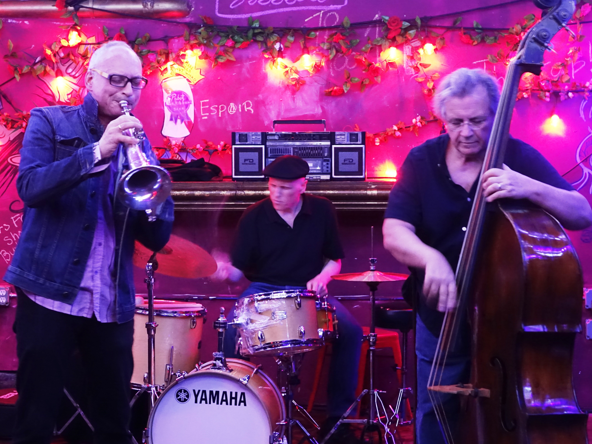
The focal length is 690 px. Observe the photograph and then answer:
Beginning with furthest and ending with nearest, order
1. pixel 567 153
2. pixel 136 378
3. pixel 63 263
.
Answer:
pixel 567 153
pixel 136 378
pixel 63 263

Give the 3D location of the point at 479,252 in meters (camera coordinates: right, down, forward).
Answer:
(0.52, 0.09, 1.93)

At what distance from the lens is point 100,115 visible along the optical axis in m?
2.47

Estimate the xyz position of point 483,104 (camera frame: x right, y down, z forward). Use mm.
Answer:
(562, -352, 2041)

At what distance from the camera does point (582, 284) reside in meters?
1.71

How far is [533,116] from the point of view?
4892 millimetres

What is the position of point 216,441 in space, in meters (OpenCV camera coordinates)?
(-0.41, 1.12, 3.51)

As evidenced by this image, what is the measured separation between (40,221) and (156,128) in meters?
2.95

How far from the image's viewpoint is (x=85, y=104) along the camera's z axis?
2.44 m

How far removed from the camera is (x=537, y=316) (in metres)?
1.71

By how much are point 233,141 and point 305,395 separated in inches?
75.2

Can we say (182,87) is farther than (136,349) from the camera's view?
Yes

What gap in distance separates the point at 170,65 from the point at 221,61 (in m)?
0.40

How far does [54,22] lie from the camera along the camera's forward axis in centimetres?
523

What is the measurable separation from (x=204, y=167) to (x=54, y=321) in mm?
2728

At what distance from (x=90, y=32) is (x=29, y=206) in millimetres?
3295

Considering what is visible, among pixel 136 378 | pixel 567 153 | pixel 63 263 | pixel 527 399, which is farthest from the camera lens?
pixel 567 153

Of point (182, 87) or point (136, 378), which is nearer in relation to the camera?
point (136, 378)

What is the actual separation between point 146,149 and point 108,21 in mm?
3136

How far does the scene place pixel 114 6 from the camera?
514 centimetres

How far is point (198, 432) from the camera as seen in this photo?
11.6 ft

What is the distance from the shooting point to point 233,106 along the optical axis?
513 cm

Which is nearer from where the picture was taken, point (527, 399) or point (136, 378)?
point (527, 399)
